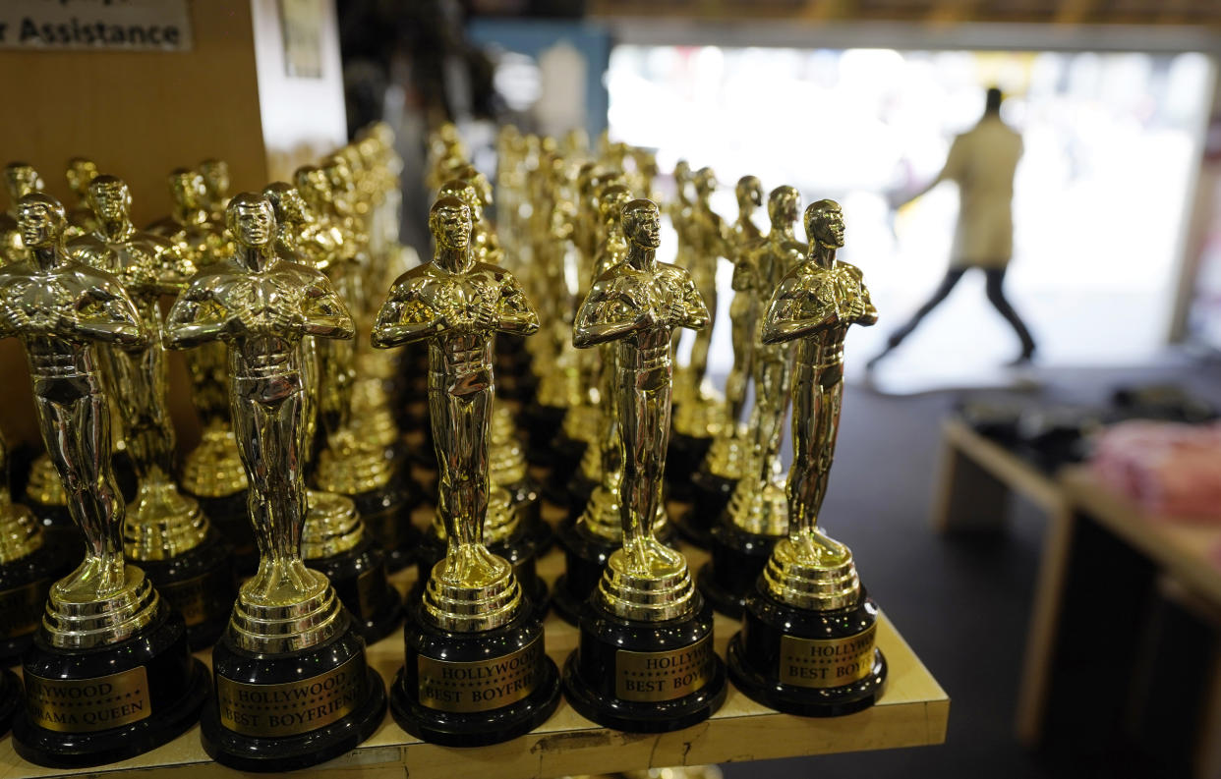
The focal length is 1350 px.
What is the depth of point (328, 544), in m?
0.55
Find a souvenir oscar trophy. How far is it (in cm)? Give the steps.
Position in the image: (283, 598)
Endpoints: (249, 194), (298, 764)
Size in pixels = √((298 − 249)² + (764 − 194)²) = 572 px
True size ≈ 21.3 cm
Depth = focal length × true size ÷ size in pixels = 1350 × 21.3 ÷ 572 = 50.3 cm
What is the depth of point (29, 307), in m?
0.48
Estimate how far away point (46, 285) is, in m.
0.48
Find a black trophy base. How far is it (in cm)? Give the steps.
Position in the image: (100, 668)
Endpoints: (13, 734), (201, 663)
Size in pixels = √((201 − 13)² + (734 − 663)²) = 201 px
True size ≈ 7.5 cm
Depth = focal length × true size ÷ size in pixels = 1350 × 7.5 ÷ 201 = 50.4 cm
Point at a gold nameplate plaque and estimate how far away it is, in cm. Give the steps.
Position in the image: (291, 702)
Endpoints: (221, 714), (363, 689)
Size in pixels = √((363 − 221)² + (714 − 689)²) = 144 px
True size ≈ 5.4 cm
Depth = focal length × true size ÷ size in pixels = 1350 × 5.4 ÷ 144 = 50.6 cm
